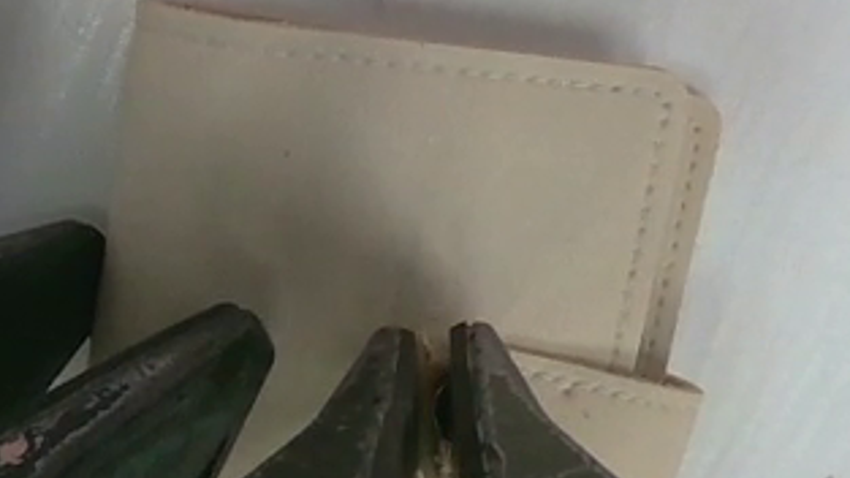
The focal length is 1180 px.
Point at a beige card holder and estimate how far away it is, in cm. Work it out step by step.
Location: (370, 180)
Edges: (109, 234), (679, 297)
Span in the image = sqrt((679 - 109)^2 + (297 - 234)^2) = 573 px
True span ≈ 7.8 cm
Depth = focal length * true span / span in the image = 1180 * 7.8 / 573 = 16.1 cm
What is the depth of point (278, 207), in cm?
14.9
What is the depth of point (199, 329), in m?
0.132
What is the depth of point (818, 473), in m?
0.189
